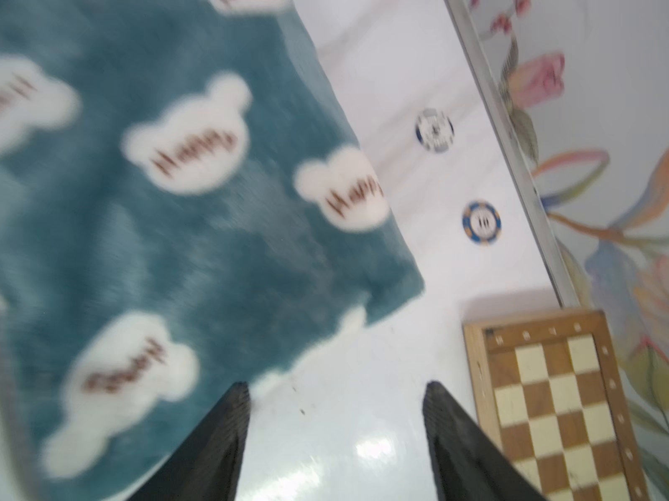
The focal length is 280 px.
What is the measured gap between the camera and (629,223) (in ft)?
0.89

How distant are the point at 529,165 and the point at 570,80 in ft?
0.30

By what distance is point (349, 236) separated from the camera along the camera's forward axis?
18.0 cm

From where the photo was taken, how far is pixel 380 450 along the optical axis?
0.778 ft

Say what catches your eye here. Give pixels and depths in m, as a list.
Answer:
- wooden chessboard (551,390): 0.234 m

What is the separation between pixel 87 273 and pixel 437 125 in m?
0.31

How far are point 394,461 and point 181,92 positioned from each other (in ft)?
0.99

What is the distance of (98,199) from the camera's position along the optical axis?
6.12 inches

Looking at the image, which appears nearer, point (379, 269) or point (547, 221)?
point (379, 269)

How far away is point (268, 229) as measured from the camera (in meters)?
0.17

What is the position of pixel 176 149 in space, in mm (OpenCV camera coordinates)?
(-96, -57, 169)

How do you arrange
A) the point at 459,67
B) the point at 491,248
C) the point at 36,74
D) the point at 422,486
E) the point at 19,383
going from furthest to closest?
the point at 459,67, the point at 491,248, the point at 422,486, the point at 36,74, the point at 19,383

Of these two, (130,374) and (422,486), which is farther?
(422,486)

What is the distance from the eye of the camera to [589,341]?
0.24m

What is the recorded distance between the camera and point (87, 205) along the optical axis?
0.505ft

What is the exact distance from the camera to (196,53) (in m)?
0.18

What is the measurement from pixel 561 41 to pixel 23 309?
0.47m

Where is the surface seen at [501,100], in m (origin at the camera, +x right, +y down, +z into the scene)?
(0.205, -0.172, 0.338)
